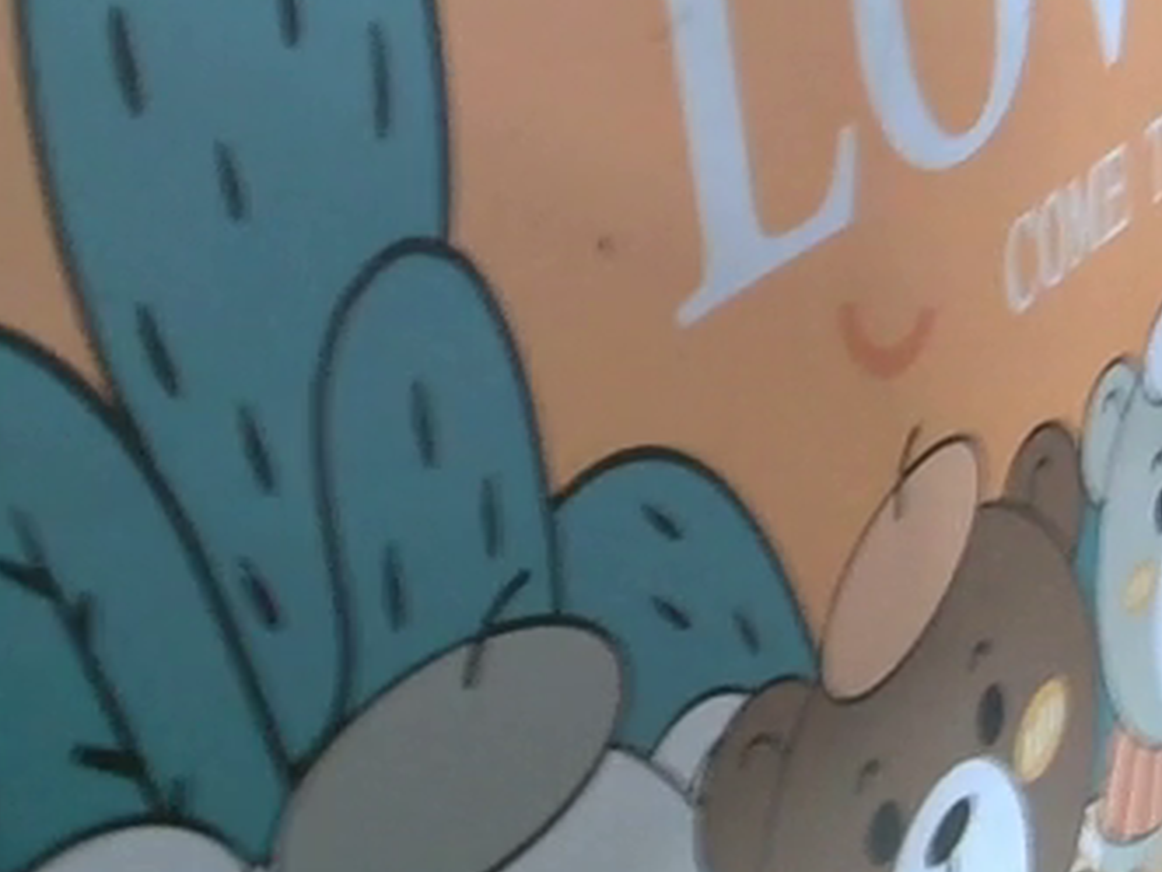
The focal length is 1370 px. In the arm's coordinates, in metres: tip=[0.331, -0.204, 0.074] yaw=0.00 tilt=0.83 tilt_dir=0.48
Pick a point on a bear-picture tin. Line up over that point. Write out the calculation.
Bear-picture tin: pixel (470, 180)
Where the gripper would land: (501, 818)
Offset right in the picture: about -0.015 m
Offset up in the picture: about 0.044 m
Picture right, in the arm's axes = (cos(yaw), sin(yaw)) = (cos(0.00), sin(0.00)) = (1.000, 0.000)
Picture up, in the arm's axes = (-sin(yaw), cos(yaw)) = (0.000, 1.000)
Move = offset right * picture right + offset up * picture up = -0.015 * (1.000, 0.000) + 0.044 * (0.000, 1.000) = (-0.015, 0.044) m
Target = tip + move = (0.331, -0.204) + (-0.015, 0.044) = (0.316, -0.160) m
Distance to move = sqrt((-0.015)^2 + 0.044^2) = 0.046 m
Lined up before moving (within 0.02 m)? 0.046 >= 0.02, so no
